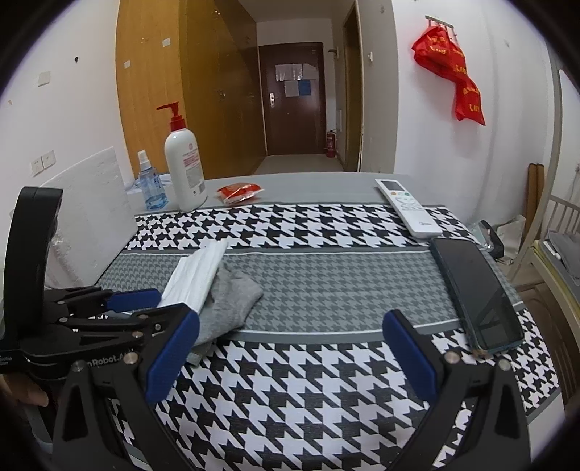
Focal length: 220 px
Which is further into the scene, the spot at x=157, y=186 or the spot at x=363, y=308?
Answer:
the spot at x=157, y=186
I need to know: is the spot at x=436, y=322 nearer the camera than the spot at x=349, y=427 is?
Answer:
no
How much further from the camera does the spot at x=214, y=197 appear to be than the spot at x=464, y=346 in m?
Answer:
0.274 m
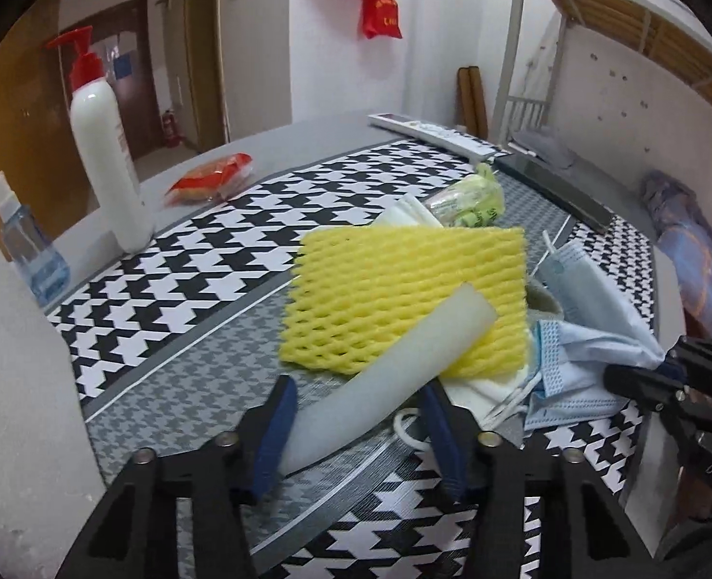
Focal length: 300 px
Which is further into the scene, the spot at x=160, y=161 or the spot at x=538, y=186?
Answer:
the spot at x=160, y=161
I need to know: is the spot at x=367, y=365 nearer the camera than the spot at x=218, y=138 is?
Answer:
yes
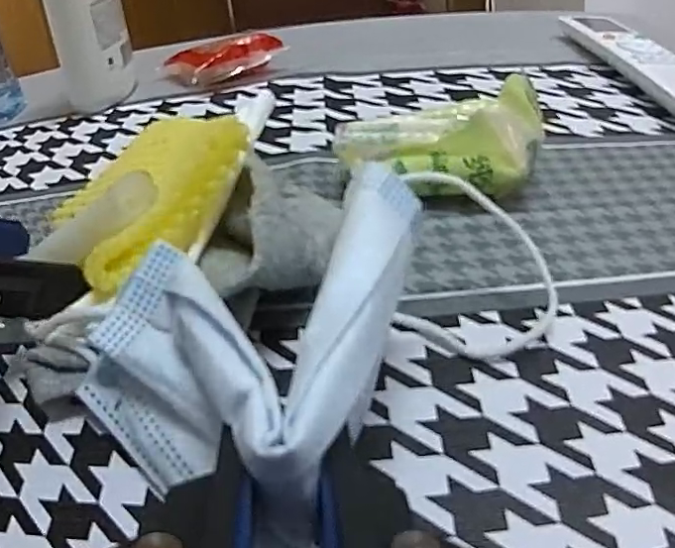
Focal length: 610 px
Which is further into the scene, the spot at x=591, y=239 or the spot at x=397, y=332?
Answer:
the spot at x=591, y=239
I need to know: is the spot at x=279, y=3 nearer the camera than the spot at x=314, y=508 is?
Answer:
no
